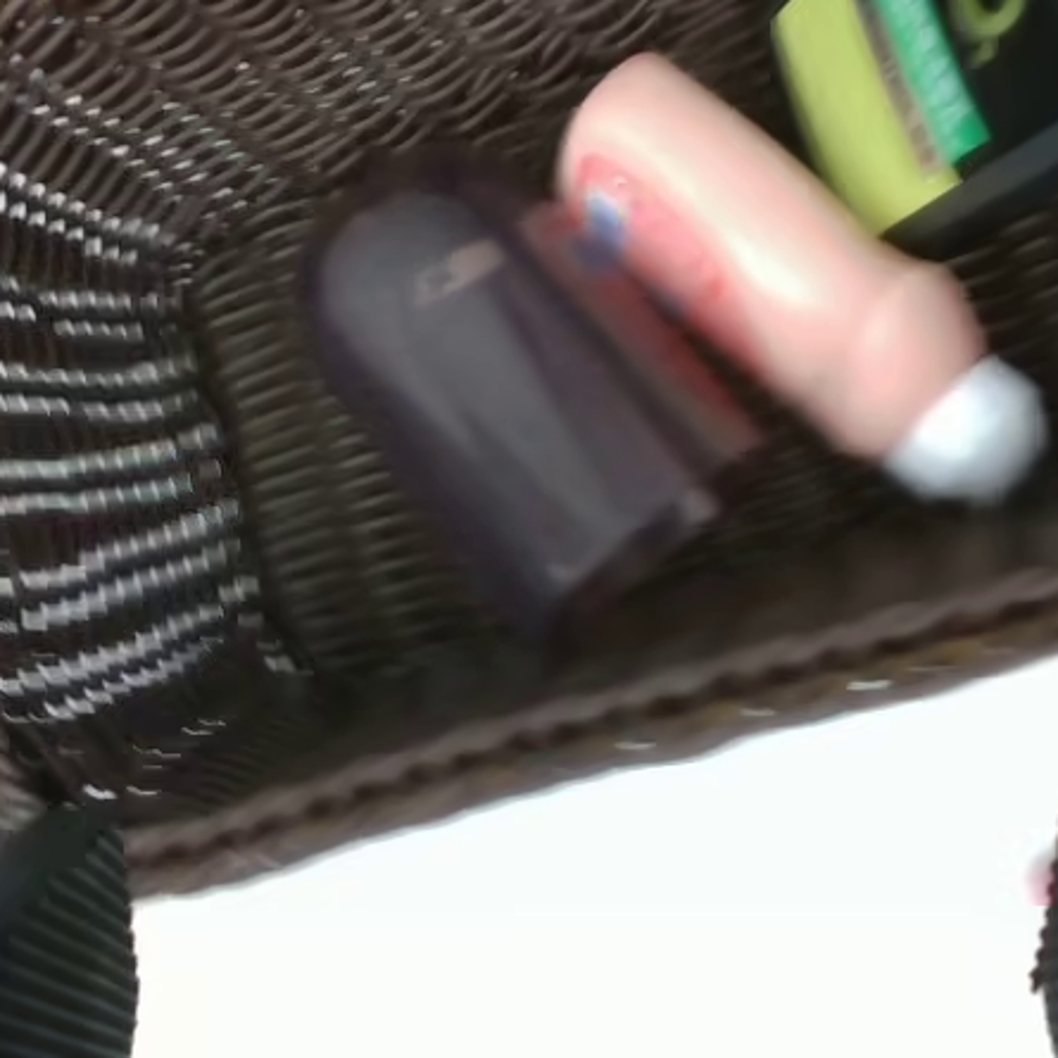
Checking: how far is the dark-looking cup @ <498, 419> from my camera right now? (Unit: centimetres) -> 31.0 cm
Ignore everything else; how wide is the pink bottle @ <781, 276>? (Unit: centimetres) -> 3.7 cm
Which has the lower depth value, the dark green bottle @ <997, 36> or the pink bottle @ <781, 276>? -> the dark green bottle
How long is the pink bottle @ <781, 276> in actual size? (Unit: centimetres) -> 12.1 cm
